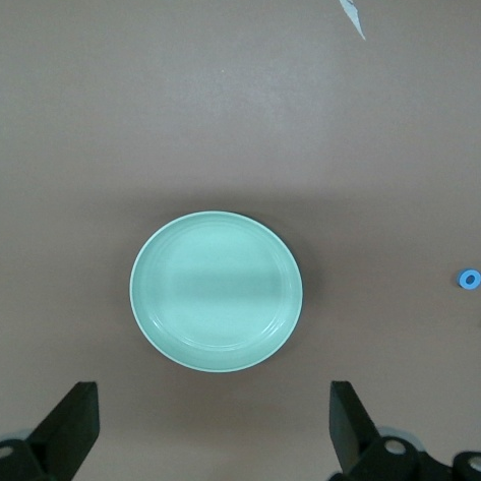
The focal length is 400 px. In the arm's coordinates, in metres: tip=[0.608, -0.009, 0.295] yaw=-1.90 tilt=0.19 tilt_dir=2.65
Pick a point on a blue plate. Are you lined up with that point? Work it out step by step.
Blue plate: at (218, 285)
Where the gripper would land: (238, 224)
Offset right in the picture ≈ -0.027 m
Offset up in the picture ≈ -0.076 m
Picture right, in the arm's axes = (cos(yaw), sin(yaw)) = (cos(-1.90), sin(-1.90)) = (-0.323, -0.946)
Picture up, in the arm's axes = (-sin(yaw), cos(yaw)) = (0.946, -0.323)
Move = offset right × picture right + offset up × picture up = -0.027 × (-0.323, -0.946) + (-0.076) × (0.946, -0.323) = (-0.063, 0.050) m
Target = tip + move = (0.608, -0.009) + (-0.063, 0.050) = (0.545, 0.041) m
Length of the move = √((-0.063)² + 0.050²) = 0.080 m
Lined up (within 0.02 m)? 0.080 ≥ 0.02, so no
